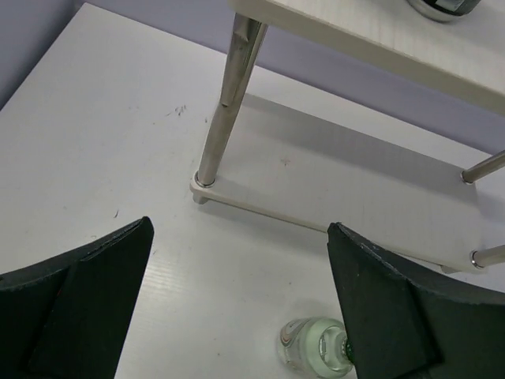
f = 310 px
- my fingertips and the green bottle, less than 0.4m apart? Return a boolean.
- True
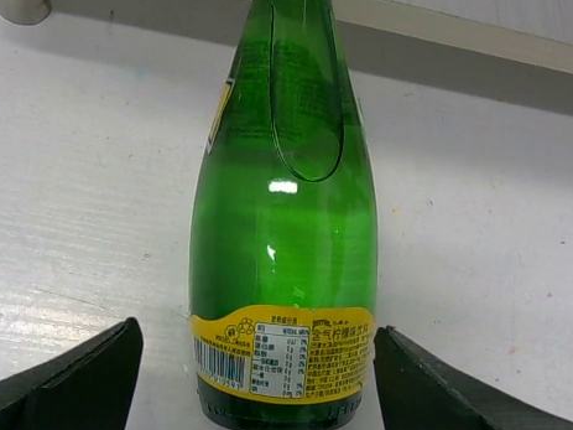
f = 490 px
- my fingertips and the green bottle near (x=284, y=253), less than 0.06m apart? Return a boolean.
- True
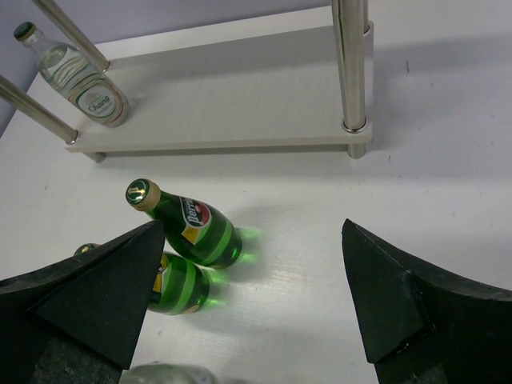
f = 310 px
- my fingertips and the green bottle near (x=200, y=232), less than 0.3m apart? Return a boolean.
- True
